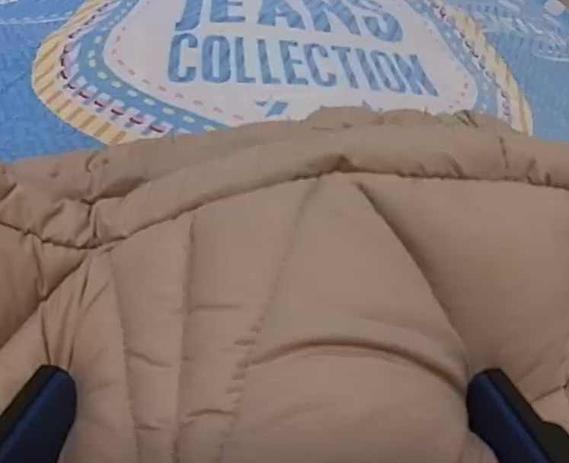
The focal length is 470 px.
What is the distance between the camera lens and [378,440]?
75 mm

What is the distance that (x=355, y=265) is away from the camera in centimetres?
9.9

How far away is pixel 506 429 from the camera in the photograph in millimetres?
81

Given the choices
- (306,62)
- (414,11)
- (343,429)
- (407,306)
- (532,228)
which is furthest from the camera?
(414,11)

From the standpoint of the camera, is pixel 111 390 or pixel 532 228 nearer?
pixel 111 390

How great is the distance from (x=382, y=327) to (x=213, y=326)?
0.034 metres

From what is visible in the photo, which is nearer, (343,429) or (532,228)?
(343,429)

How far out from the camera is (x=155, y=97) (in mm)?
234

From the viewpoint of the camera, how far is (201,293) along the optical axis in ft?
0.320

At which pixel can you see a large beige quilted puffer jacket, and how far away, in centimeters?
(203,268), 10.2 centimeters

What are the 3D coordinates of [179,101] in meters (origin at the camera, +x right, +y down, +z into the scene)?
(-0.055, -0.069, 0.236)

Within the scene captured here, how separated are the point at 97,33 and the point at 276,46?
0.388ft

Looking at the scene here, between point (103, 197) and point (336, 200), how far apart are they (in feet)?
0.232

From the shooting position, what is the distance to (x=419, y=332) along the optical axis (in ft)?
0.302

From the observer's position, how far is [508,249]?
0.112 m

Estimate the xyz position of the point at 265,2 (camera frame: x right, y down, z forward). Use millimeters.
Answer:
(-14, -181, 338)

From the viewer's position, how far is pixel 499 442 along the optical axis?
3.23 inches

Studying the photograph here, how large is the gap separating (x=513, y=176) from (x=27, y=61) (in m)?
0.266
